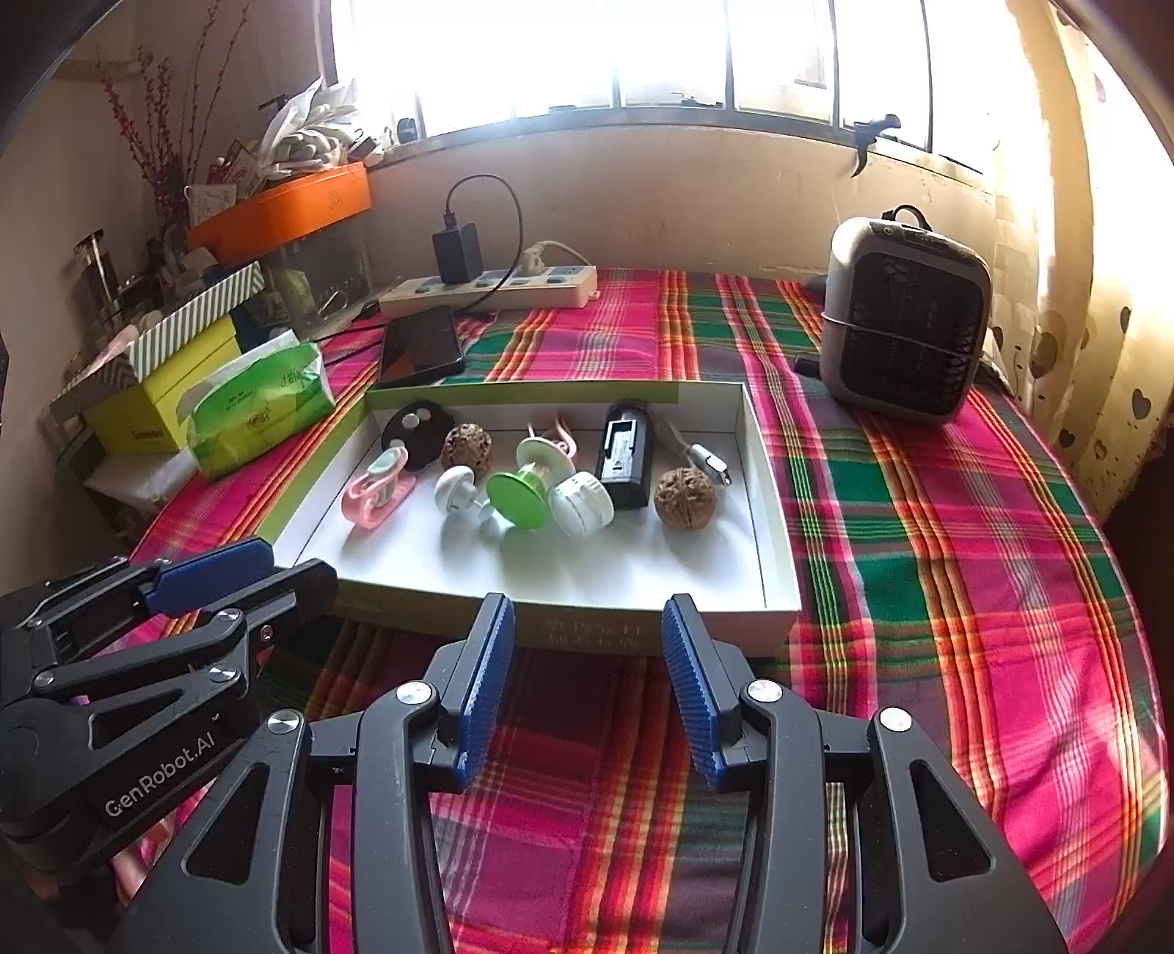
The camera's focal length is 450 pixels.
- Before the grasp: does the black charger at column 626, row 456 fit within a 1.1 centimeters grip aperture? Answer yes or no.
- No.
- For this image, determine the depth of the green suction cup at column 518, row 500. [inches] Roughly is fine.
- Approximately 8 inches.
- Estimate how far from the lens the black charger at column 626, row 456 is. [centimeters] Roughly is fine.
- It's 22 centimeters away.
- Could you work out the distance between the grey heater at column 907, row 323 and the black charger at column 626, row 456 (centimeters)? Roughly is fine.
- approx 20 centimeters
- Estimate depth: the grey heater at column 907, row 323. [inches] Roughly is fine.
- Close to 8 inches.
